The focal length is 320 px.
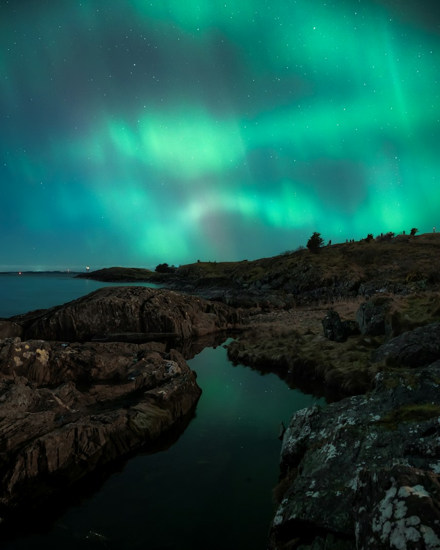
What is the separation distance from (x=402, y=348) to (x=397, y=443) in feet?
37.4

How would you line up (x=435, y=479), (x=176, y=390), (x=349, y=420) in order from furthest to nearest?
(x=176, y=390) > (x=349, y=420) > (x=435, y=479)

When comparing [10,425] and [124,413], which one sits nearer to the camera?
[10,425]

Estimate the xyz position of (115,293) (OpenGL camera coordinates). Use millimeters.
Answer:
(-13424, -2476, -40382)

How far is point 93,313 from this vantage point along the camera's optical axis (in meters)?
36.9

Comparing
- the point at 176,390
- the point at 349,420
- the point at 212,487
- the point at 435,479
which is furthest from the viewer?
the point at 176,390

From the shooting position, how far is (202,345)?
119ft

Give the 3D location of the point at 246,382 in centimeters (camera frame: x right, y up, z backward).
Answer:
(196, -787, -2337)

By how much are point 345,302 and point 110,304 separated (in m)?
36.4

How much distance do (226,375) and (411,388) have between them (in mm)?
16543

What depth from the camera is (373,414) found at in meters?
9.99

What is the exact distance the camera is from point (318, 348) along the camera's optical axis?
86.1 feet

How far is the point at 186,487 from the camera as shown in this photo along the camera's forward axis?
1175 centimetres

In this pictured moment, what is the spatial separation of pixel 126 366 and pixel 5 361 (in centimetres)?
765

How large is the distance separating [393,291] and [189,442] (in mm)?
41923

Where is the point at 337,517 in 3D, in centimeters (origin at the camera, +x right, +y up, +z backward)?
(239, -495, -659)

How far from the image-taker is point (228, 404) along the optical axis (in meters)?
19.3

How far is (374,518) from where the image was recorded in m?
4.76

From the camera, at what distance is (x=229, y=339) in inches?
1534

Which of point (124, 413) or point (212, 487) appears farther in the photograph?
point (124, 413)

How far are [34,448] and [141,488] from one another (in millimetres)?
4118

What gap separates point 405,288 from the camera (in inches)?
1794
